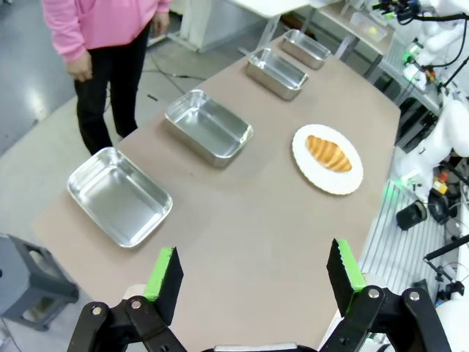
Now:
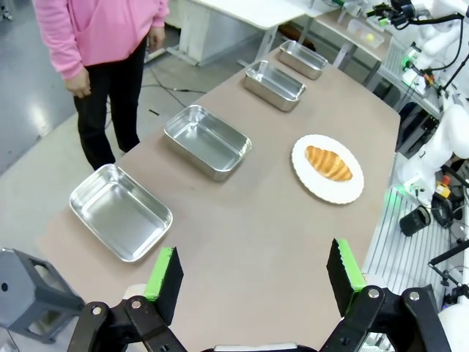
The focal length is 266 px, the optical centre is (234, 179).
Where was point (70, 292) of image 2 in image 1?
[64, 278]
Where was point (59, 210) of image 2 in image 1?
[57, 193]
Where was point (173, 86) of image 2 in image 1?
[172, 72]
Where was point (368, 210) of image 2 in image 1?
[366, 202]
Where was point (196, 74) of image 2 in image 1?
[196, 60]
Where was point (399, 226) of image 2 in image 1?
[396, 219]
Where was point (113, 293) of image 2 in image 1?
[111, 281]
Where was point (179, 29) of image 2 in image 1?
[180, 15]
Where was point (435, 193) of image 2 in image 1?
[432, 188]
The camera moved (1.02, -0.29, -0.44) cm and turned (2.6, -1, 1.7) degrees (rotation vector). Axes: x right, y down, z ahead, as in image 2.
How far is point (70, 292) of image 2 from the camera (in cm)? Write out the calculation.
Match in image 1: (64, 278)
Lens distortion: too large to triangulate
Estimated depth ≈ 100.9 cm
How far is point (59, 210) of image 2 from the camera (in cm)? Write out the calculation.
Match in image 1: (57, 193)
Lens distortion: too large to triangulate
Estimated depth ≈ 126.4 cm
